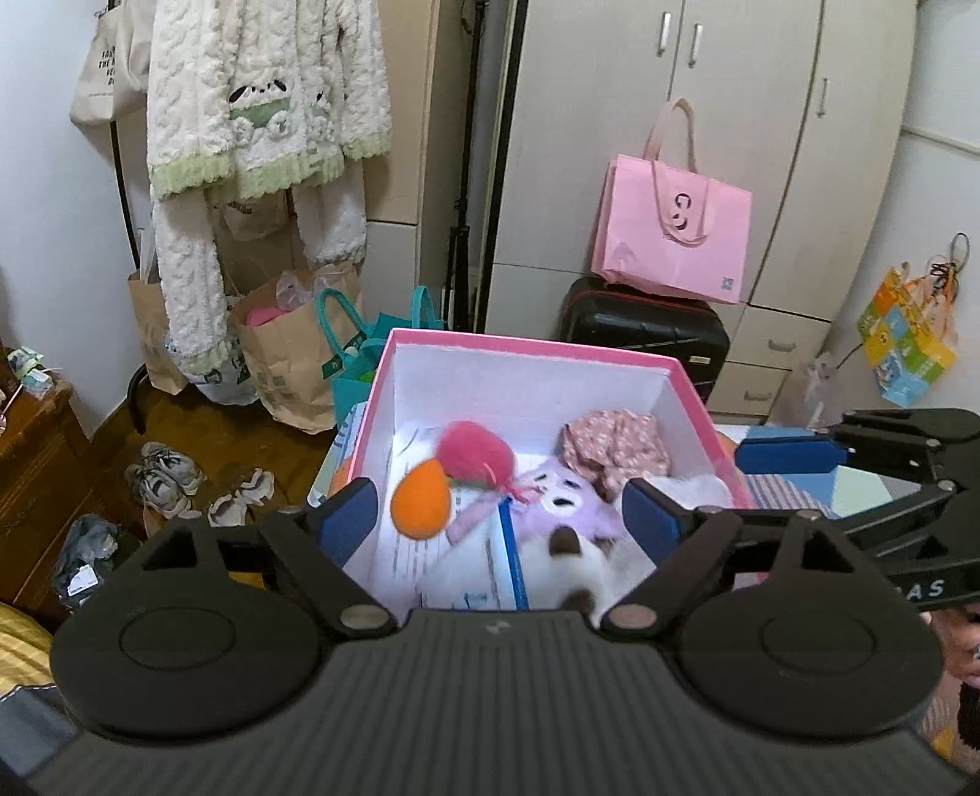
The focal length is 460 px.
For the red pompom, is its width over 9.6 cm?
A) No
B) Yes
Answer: A
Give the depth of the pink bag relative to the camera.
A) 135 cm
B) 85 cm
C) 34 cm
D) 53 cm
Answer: B
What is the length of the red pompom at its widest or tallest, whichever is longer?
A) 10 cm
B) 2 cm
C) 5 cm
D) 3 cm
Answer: C
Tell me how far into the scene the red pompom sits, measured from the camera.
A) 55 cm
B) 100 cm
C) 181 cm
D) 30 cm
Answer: D
